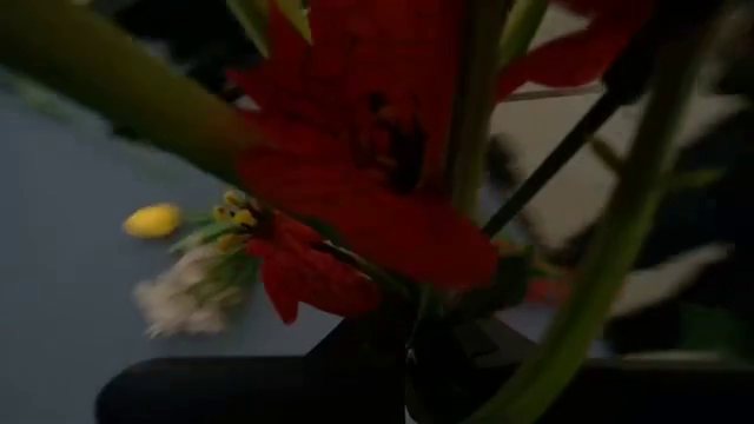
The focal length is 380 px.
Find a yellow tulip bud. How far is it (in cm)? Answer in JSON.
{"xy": [153, 222], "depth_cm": 41.1}
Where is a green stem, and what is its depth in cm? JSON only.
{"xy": [480, 72], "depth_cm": 6.3}
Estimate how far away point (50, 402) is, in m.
0.319
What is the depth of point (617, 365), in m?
0.035
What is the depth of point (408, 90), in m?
0.068
